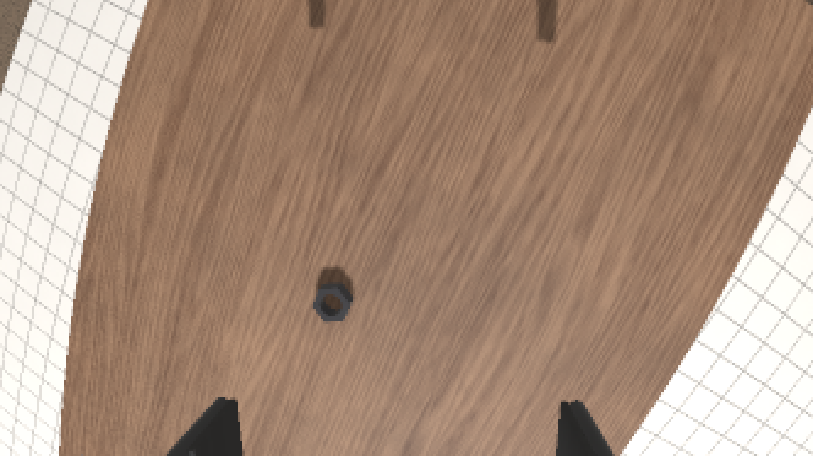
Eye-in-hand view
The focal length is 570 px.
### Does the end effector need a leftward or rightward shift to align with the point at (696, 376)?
right

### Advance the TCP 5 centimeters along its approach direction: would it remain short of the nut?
yep

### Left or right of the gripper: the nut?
left

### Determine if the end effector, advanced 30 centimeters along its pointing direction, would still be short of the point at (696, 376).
nope

